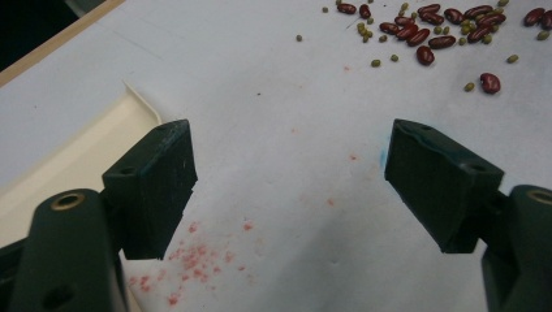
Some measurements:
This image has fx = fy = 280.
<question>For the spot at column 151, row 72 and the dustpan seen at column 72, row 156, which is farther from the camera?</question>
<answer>the spot at column 151, row 72</answer>
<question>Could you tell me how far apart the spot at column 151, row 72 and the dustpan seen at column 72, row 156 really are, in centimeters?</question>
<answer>approx. 9.5 cm</answer>
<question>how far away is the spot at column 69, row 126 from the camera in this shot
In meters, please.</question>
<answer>approx. 0.238 m</answer>
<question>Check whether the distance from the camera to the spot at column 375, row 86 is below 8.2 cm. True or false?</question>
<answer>false</answer>
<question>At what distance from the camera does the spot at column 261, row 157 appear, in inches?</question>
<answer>approx. 6.8 in</answer>
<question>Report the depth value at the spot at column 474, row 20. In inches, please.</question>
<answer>approx. 7.4 in</answer>
